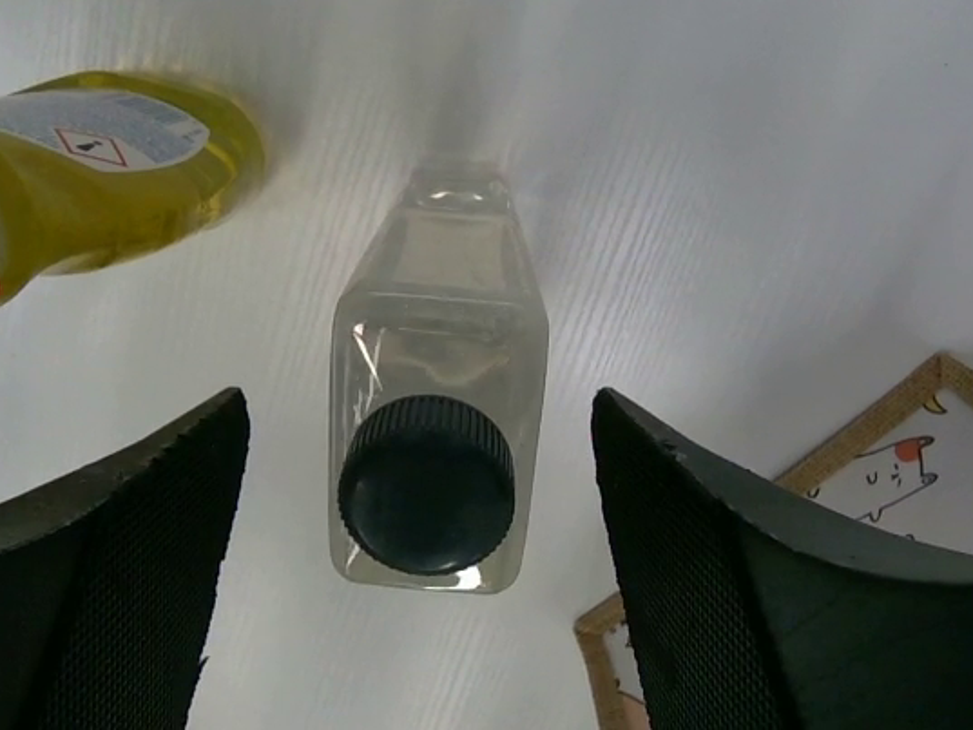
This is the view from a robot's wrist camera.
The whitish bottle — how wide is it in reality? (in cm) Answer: Roughly 5 cm.
